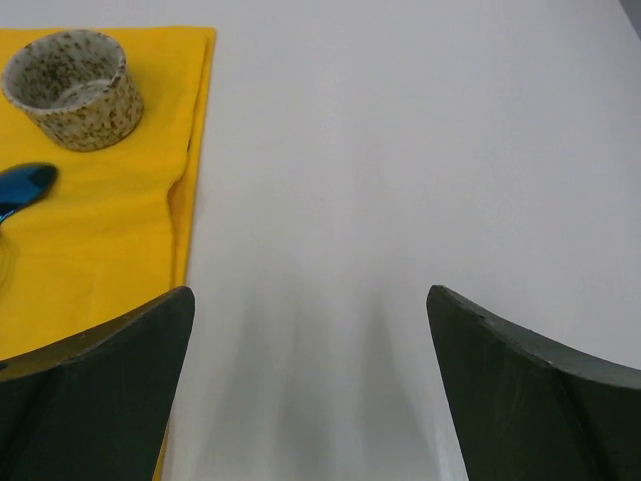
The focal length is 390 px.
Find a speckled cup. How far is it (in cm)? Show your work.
Pixel: (70, 80)
Opposite edges: (49, 35), (93, 150)
Size in the image = √((93 − 49)² + (150 − 35)²) = 123 px
Actual size ≈ 7.6 cm
Distance from the camera = focal length × actual size / size in the image = 390 × 7.6 / 123 = 24.1 cm
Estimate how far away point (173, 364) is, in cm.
12.8
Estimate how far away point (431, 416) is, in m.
0.185
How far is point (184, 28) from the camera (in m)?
0.307
